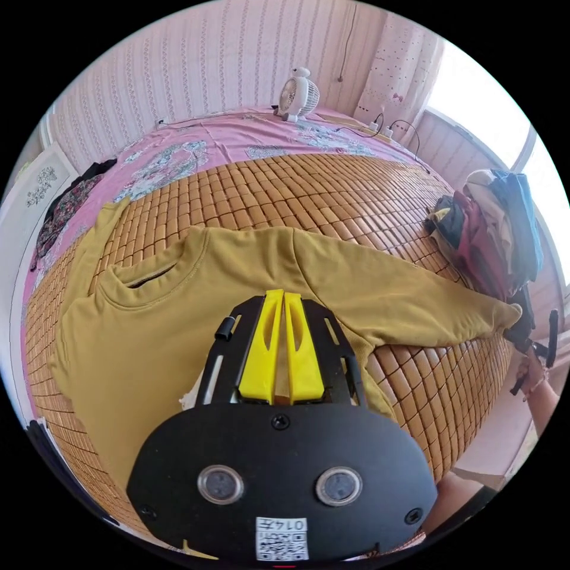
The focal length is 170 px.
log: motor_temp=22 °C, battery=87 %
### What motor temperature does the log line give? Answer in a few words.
22 °C

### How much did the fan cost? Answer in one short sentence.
The photo doesn't show what the fan cost, so I can't tell.

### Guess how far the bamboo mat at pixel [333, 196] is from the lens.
Around 12.1 in

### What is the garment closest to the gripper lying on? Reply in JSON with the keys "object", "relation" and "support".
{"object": "mustard yellow long-sleeved top", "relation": "on", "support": "brown tiled mat"}

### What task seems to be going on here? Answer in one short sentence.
Someone seems to be using hand-held grippers to spread out or fold a piece of clothing on a bed.

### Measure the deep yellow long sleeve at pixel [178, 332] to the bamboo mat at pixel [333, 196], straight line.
Around 14.4 in

